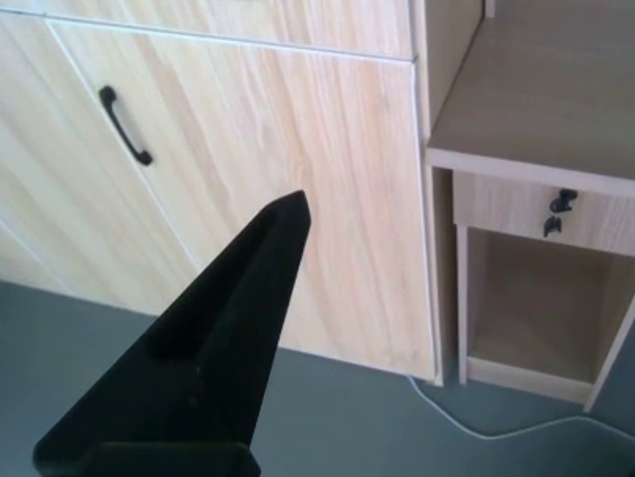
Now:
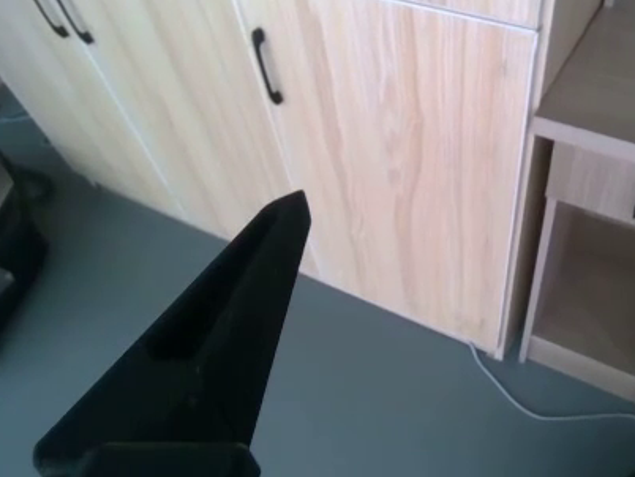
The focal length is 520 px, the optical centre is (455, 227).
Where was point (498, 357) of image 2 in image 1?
[438, 384]
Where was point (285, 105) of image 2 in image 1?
[155, 164]
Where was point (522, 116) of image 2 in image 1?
[413, 148]
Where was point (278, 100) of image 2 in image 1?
[147, 160]
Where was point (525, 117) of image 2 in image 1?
[417, 149]
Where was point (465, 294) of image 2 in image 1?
[391, 330]
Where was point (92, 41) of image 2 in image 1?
out of view
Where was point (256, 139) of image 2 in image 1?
[132, 203]
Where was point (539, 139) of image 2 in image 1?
[436, 170]
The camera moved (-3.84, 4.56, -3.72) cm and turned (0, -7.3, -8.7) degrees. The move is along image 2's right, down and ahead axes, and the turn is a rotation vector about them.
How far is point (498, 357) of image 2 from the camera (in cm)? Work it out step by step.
Match in image 1: (438, 384)
Lens distortion: small
With the camera's turn undone = (438, 384) rotated by (0, 7.3, 8.7) degrees = (480, 385)
Disparity in y = 385 − 357 = 28 px
Pixels from centre = 385 − 227 = 158 px
Depth = (focal length × move down − pixels from centre × move ahead) ÷ disparity = (520 × 4.56 − 158 × (-3.72)) ÷ 28 = (2371.2 − (-587.76)) ÷ 28 = 2958.96 ÷ 28 = 105.7 cm
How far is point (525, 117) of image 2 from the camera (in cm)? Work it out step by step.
Match in image 1: (417, 149)
Lens distortion: small
With the camera's turn undone = (417, 149) rotated by (0, 7.3, 8.7) degrees = (495, 149)
Disparity in y = 149 − 117 = 32 px
Pixels from centre = 149 − 227 = -78 px
Depth = (focal length × move down − pixels from centre × move ahead) ÷ disparity = (520 × 4.56 − (-78) × (-3.72)) ÷ 32 = (2371.2 − 290.16) ÷ 32 = 2081.04 ÷ 32 = 65.0 cm
